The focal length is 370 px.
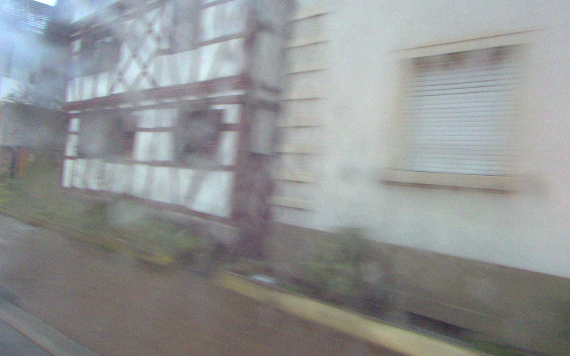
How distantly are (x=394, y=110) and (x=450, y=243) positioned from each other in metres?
1.59

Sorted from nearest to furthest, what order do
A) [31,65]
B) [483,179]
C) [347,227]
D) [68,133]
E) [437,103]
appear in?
[483,179], [437,103], [347,227], [68,133], [31,65]

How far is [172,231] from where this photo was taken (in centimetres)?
676

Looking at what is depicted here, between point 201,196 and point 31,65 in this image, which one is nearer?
point 201,196

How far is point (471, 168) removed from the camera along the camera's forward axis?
391 cm

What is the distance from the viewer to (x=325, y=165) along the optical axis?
4994 mm

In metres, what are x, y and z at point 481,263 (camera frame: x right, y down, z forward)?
(1.97, 0.82, 3.58)

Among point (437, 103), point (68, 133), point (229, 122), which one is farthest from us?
point (68, 133)

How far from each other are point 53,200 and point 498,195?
9.88m

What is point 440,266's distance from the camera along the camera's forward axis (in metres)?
3.83

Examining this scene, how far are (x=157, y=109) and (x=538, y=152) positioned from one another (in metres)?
7.26

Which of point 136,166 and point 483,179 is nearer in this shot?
point 483,179

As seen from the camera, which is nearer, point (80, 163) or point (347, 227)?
point (347, 227)

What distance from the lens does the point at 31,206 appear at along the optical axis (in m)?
8.42

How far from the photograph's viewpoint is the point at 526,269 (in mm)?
3364

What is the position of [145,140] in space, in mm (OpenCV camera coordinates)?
(-3092, -806, 8482)

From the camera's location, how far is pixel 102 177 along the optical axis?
31.4ft

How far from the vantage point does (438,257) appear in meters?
3.88

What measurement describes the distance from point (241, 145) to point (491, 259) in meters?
4.29

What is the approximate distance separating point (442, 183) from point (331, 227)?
1529 mm

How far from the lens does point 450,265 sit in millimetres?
3788

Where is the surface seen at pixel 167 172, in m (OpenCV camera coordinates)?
(-2.40, -0.09, 7.78)

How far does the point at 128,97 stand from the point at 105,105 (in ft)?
4.86
